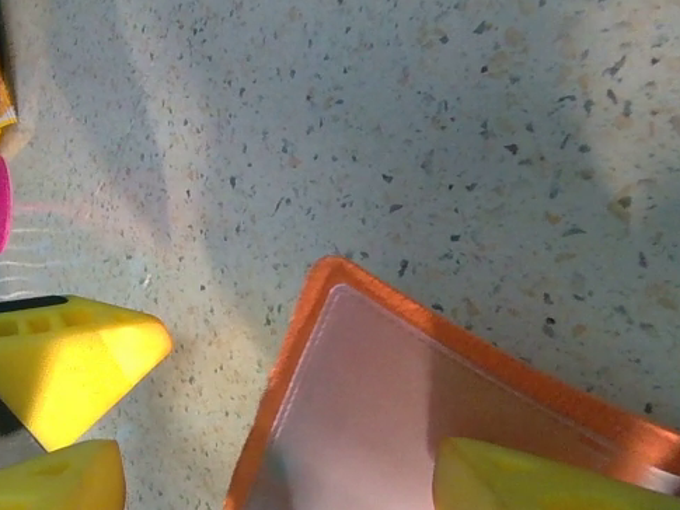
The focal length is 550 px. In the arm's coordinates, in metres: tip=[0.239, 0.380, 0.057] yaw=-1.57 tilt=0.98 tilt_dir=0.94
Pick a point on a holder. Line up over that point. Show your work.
Holder: pixel (380, 412)
Going straight down, the gripper lands at: (392, 435)
Error right in the image ≈ -0.003 m
Error up in the image ≈ 0.005 m
Image right, in the arm's axes = (cos(yaw), sin(yaw)) = (cos(-1.57), sin(-1.57)) = (0.001, -1.000)
Image up, in the arm's axes = (-sin(yaw), cos(yaw)) = (1.000, 0.001)
Move = error right × image right + error up × image up = -0.003 × (0.001, -1.000) + 0.005 × (1.000, 0.001) = (0.005, 0.003) m
Target = tip + move = (0.239, 0.380) + (0.005, 0.003) = (0.244, 0.383) m
Distance to move = √(0.005² + 0.003²) = 0.006 m
Lined up before the move (within 0.02 m)? 0.006 < 0.02, so yes
